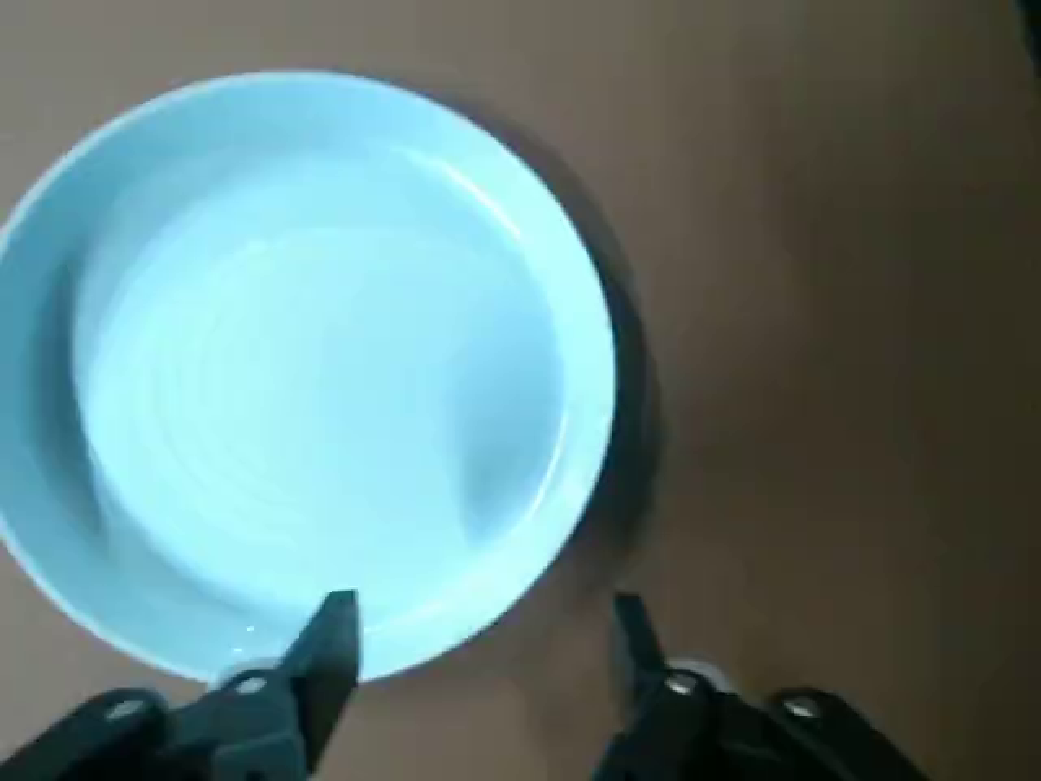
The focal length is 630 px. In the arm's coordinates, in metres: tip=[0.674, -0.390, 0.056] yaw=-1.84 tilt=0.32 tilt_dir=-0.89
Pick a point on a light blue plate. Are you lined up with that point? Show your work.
Light blue plate: pixel (309, 375)
Going straight down, the gripper lands at: (472, 590)
Offset right in the picture: about -0.050 m
Offset up in the picture: about 0.066 m
Picture right, in the arm's axes = (cos(yaw), sin(yaw)) = (cos(-1.84), sin(-1.84)) = (-0.266, -0.964)
Picture up, in the arm's axes = (-sin(yaw), cos(yaw)) = (0.964, -0.266)
Move = offset right * picture right + offset up * picture up = -0.050 * (-0.266, -0.964) + 0.066 * (0.964, -0.266) = (0.077, 0.031) m
Goal = tip + move = (0.674, -0.390) + (0.077, 0.031) = (0.751, -0.359) m
Length of the move = sqrt(0.077^2 + 0.031^2) = 0.083 m
Lined up (within 0.02 m)? 0.083 >= 0.02, so no
